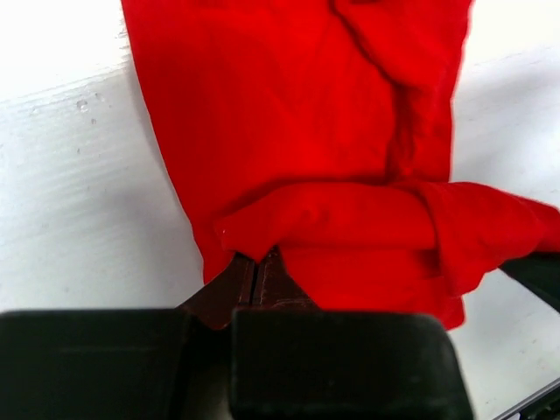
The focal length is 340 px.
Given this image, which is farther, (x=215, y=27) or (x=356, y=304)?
(x=356, y=304)

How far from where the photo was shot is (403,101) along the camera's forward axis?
0.575ft

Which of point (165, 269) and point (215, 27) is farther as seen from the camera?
point (165, 269)

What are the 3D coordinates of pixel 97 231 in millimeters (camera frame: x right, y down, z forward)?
(-81, 8, 158)

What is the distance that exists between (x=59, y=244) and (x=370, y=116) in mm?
161

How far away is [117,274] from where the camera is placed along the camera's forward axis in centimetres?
16.9

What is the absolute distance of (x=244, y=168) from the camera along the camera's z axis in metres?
0.157

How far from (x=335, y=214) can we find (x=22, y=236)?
0.448ft

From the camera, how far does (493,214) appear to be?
0.504 ft

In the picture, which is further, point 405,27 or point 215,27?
point 405,27

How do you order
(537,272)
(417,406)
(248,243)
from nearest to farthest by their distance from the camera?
(417,406) → (248,243) → (537,272)

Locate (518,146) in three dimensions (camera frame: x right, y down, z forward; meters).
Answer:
(0.174, -0.047, 0.241)

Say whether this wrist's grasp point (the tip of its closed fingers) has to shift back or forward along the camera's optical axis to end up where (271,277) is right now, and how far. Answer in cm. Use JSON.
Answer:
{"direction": "back", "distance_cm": 4.7}

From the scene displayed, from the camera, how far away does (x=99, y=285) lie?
0.551 feet

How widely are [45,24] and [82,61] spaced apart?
1.6 cm

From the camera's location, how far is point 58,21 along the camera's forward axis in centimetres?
12.5

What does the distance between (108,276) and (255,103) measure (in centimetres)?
10.9

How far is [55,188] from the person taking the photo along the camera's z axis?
14.5 centimetres

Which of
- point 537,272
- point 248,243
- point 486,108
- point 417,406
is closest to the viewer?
point 417,406

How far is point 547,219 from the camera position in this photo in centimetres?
15.3

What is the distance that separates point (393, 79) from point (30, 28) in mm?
154

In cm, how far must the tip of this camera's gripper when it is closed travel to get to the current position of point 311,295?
4.1

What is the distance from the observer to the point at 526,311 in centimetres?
33.6

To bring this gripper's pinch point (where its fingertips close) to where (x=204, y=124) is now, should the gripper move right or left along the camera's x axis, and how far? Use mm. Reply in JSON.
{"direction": "left", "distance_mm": 25}

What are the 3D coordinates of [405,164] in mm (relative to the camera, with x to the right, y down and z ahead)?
(71, -27, 185)

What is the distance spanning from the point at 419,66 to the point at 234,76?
0.294 feet

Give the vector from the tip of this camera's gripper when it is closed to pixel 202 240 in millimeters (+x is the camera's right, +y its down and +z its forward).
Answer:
(-29, -4, 18)
